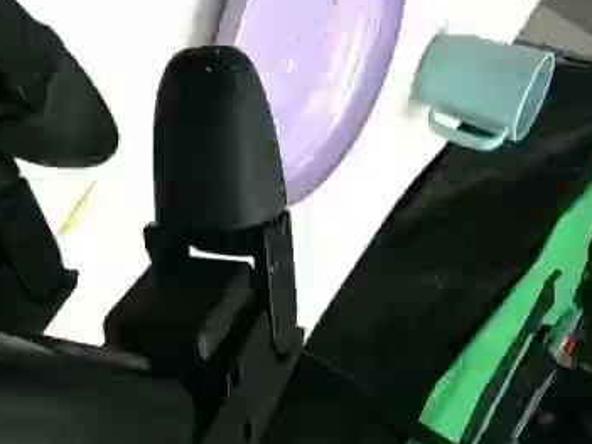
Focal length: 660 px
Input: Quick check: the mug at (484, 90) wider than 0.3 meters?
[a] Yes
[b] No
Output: [b] No
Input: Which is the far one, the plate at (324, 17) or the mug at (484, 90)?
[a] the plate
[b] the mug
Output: [b] the mug
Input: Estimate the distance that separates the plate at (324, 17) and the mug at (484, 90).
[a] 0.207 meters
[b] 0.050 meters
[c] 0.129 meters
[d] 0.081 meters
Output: [a] 0.207 meters
